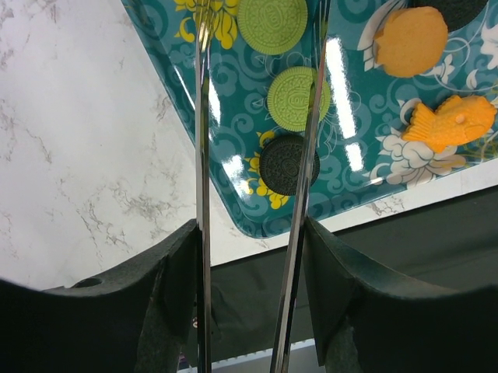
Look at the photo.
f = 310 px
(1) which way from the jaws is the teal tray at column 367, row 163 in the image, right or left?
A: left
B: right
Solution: B
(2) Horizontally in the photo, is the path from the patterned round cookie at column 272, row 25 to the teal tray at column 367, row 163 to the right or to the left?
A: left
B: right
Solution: B
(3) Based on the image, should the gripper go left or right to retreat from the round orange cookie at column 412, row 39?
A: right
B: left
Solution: B
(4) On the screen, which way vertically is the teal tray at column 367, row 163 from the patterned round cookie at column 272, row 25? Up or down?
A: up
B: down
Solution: B
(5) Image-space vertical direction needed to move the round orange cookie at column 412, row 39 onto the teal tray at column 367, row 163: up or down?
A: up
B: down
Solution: B
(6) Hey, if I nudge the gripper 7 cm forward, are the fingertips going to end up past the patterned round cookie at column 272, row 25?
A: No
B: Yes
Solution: A
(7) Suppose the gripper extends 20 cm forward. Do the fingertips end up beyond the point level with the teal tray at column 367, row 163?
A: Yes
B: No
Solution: A
